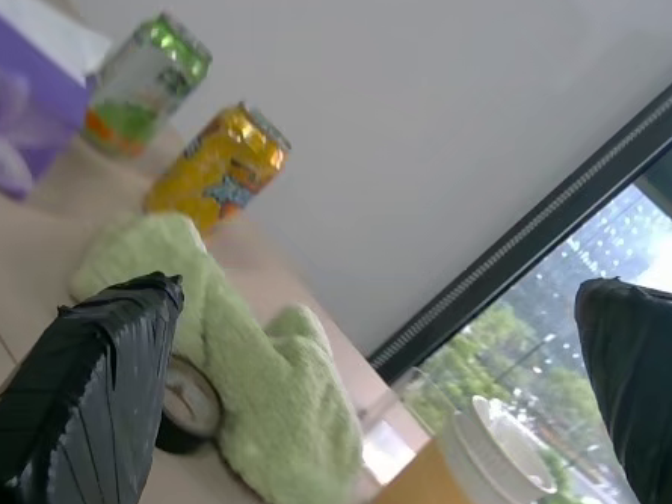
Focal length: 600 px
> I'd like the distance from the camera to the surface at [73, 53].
The camera is 13.5 in from the surface at [73, 53].
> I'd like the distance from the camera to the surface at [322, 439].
The camera is 12.7 in from the surface at [322, 439].
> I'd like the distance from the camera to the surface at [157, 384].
The camera is 3.6 in from the surface at [157, 384].
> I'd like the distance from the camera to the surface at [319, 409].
The camera is 12.9 in from the surface at [319, 409].
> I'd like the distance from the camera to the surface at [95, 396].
The camera is 2.6 in from the surface at [95, 396].
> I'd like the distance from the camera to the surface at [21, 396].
The camera is 2.4 in from the surface at [21, 396].
